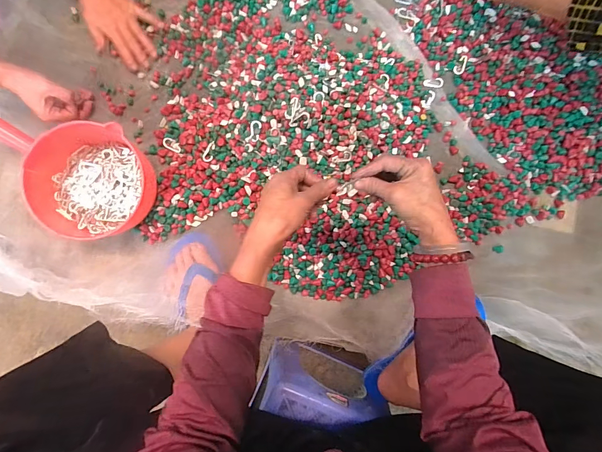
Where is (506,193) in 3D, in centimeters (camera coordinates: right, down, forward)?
(38.6, -6.1, 62.4)

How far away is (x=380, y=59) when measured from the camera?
0.637 m

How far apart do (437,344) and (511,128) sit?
0.492 m

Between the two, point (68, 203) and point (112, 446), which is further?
point (68, 203)

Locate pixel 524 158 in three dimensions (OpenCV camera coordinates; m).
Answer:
(0.427, -0.129, 0.633)

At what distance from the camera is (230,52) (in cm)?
63.8

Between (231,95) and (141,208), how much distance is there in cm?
25.8

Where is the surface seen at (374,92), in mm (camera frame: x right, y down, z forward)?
(134, -242, 601)

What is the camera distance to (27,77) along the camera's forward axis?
528 millimetres

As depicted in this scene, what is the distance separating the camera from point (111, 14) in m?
0.602

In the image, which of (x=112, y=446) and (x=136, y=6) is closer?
(x=112, y=446)

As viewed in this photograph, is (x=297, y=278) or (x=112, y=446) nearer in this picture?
(x=112, y=446)

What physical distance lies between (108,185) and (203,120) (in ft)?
0.661

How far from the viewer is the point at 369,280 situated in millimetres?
603

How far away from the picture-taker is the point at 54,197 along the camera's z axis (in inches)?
22.20

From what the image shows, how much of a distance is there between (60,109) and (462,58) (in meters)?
0.737

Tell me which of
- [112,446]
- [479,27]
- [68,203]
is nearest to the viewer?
[112,446]

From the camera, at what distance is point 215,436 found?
30.2 cm

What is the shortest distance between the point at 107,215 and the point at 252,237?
36.5cm

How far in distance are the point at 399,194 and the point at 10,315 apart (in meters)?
0.860

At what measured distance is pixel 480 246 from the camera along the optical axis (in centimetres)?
62.6

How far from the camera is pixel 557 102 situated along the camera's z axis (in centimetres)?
60.8

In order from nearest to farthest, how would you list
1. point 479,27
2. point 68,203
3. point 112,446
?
point 112,446, point 68,203, point 479,27
